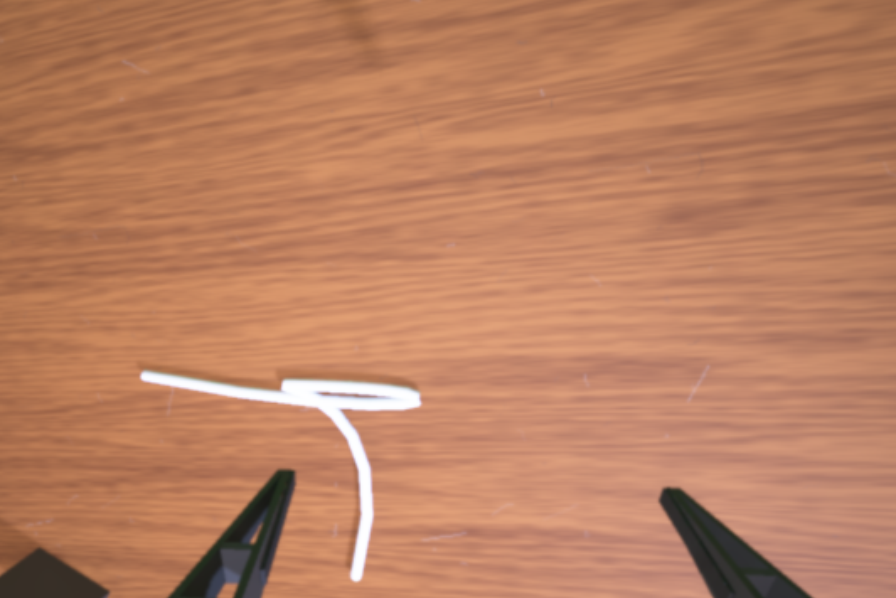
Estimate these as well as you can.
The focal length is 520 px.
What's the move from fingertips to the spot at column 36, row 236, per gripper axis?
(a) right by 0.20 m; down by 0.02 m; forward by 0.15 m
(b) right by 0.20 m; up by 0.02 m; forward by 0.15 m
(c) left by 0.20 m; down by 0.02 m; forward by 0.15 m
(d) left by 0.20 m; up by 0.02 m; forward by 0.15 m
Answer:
(d)
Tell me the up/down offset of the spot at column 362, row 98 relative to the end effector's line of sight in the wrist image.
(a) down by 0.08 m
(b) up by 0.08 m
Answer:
(b)
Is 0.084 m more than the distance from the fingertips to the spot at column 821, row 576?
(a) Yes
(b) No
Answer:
(b)
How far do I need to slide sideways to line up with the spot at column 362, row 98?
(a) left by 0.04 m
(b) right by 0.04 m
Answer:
(a)
